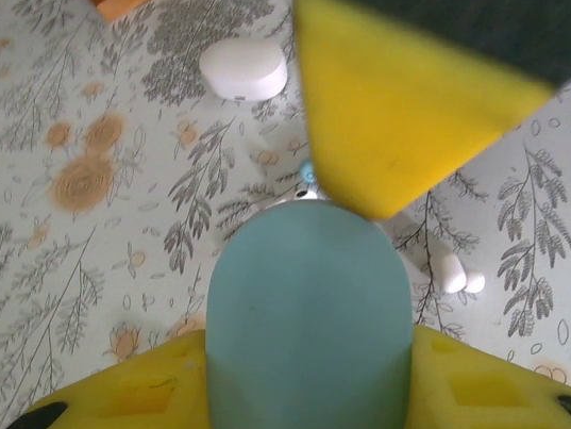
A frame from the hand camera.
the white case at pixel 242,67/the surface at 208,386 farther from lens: white case at pixel 242,67
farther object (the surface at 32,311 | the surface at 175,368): surface at 32,311
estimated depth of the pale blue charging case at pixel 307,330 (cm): 7
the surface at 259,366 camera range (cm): 7
